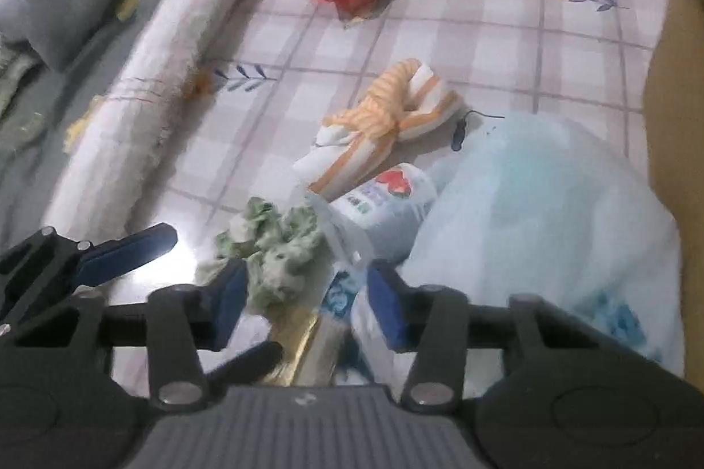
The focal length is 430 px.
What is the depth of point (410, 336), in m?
0.091
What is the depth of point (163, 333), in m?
0.074
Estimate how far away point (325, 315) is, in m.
0.251
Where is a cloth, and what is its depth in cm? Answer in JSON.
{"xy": [408, 99], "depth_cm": 30.4}
